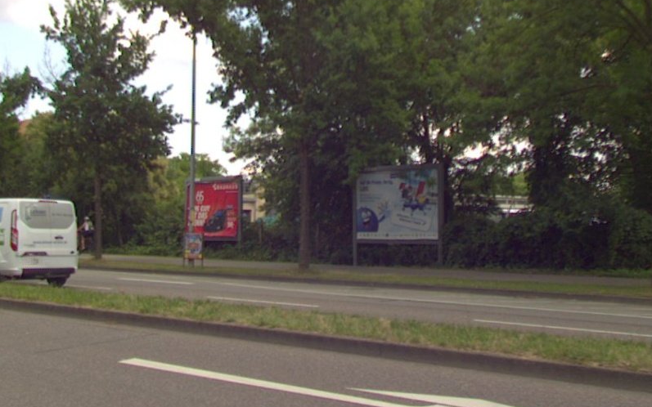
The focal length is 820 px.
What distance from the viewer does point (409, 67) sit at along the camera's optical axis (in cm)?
2397

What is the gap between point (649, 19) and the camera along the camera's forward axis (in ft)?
62.0

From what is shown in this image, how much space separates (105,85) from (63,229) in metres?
15.0

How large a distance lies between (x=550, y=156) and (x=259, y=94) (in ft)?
33.6

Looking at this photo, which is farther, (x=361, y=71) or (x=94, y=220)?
(x=361, y=71)

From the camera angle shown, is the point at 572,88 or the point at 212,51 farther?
the point at 212,51

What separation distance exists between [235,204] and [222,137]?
3226mm

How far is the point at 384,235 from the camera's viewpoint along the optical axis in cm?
3078

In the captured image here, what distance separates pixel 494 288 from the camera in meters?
19.4

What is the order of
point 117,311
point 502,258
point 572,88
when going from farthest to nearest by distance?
1. point 502,258
2. point 572,88
3. point 117,311

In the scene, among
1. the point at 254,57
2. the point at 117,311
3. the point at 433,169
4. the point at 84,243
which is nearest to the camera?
the point at 117,311

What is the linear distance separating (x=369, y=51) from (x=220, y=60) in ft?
16.7

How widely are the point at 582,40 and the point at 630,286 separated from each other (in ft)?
21.4

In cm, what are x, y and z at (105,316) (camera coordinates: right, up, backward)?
(-297, -148, -1079)

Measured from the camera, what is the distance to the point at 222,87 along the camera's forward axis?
2391cm

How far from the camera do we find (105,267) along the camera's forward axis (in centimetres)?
1773

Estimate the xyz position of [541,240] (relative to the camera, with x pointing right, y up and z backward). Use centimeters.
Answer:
(676, -116, -2656)

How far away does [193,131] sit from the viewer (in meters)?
27.7

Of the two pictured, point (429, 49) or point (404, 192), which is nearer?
point (429, 49)

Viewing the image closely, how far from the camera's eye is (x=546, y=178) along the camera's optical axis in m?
29.6

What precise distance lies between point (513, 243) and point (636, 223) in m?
3.69

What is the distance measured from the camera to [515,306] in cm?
1548

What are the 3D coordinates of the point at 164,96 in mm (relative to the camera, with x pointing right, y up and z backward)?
(-6080, 3921, -30082)
